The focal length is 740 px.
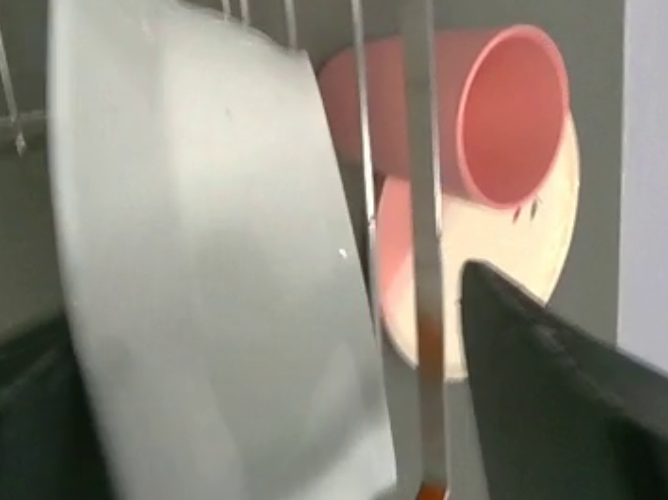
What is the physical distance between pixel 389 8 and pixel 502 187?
0.412 feet

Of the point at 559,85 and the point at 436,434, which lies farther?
the point at 559,85

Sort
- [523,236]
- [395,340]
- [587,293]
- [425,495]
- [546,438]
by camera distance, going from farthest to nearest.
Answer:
[587,293]
[523,236]
[395,340]
[425,495]
[546,438]

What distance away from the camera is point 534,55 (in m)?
0.322

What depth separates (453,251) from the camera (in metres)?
0.466

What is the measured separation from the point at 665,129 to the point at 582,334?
0.531m

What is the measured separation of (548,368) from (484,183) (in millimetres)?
244

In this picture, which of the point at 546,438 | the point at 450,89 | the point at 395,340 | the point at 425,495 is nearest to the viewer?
the point at 546,438

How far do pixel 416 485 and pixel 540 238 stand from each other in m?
0.190

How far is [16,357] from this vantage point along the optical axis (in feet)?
0.318

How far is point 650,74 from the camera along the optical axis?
0.570 m

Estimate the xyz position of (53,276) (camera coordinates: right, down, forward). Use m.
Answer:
(-0.112, 0.010, 0.296)

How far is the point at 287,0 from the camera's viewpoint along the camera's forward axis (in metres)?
0.339

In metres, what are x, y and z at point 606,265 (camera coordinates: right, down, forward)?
(0.231, 0.012, 0.630)

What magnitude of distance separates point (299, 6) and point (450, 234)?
17.8cm

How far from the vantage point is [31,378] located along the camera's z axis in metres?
0.090

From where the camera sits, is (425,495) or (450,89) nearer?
(450,89)

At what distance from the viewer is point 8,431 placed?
0.258ft

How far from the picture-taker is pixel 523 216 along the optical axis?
0.511 meters

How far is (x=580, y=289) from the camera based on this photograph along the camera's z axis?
0.605m

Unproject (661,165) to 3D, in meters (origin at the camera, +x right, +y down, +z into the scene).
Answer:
(0.264, -0.069, 0.591)

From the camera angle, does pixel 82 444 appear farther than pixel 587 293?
No

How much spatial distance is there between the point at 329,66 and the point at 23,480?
303mm
